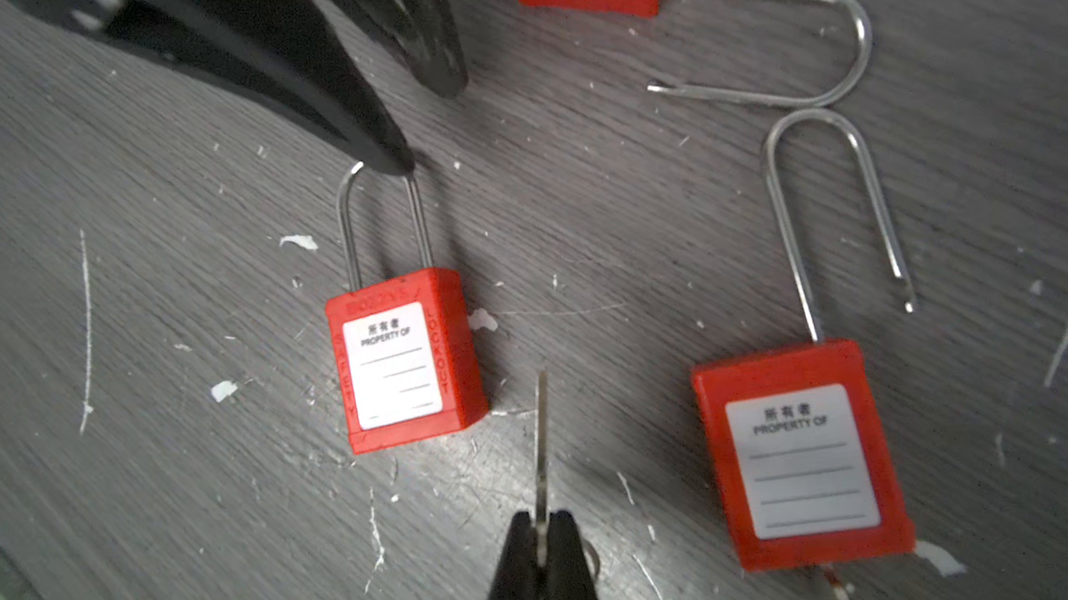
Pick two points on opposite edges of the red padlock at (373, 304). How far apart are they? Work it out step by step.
Physical size: about 4.1 cm
Opposite edges: (326, 315), (460, 286)
Size in pixels = sqrt((460 - 326)^2 + (315 - 286)^2) = 137 px
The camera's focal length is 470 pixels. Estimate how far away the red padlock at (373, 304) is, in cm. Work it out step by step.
Distance = focal length * physical size / size in pixels = 470 * 4.1 / 137 = 14.1 cm
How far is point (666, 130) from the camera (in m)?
0.142
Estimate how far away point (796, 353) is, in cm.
11.2
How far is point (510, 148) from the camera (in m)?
0.153
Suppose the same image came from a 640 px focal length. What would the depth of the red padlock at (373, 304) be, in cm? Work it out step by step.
Distance = focal length * physical size / size in pixels = 640 * 4.1 / 137 = 19.2 cm
